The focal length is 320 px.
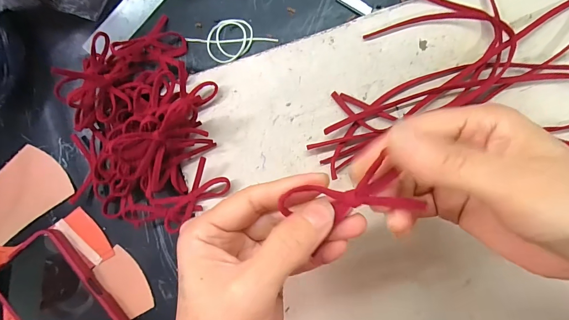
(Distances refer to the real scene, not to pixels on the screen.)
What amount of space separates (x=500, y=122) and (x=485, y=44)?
149mm

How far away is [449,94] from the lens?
26.4 cm

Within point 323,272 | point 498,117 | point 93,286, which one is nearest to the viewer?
point 498,117

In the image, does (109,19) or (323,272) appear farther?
(109,19)

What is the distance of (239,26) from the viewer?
307 mm

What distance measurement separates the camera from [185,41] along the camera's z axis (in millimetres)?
310

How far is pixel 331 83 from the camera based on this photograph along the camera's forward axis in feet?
0.90

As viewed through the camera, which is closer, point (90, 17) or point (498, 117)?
point (498, 117)

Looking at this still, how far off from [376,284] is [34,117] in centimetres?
37.1

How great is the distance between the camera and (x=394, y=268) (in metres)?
0.26

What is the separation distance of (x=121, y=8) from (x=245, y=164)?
20.3cm

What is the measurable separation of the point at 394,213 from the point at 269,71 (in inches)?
6.82

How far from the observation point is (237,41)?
0.31m

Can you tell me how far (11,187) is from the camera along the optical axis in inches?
12.66

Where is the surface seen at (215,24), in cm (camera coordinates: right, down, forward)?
(-6.9, -13.5, 31.2)

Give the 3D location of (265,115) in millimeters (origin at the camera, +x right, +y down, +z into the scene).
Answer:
(-17, -40, 280)

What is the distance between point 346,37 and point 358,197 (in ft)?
0.57

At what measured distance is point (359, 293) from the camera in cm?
26.8

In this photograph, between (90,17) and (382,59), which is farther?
(90,17)

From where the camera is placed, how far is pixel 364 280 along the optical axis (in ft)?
0.87

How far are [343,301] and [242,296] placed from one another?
0.533ft

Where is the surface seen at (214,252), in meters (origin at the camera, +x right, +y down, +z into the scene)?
(-0.035, 0.047, 0.158)

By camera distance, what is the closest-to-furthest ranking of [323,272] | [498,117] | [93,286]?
[498,117] < [323,272] < [93,286]
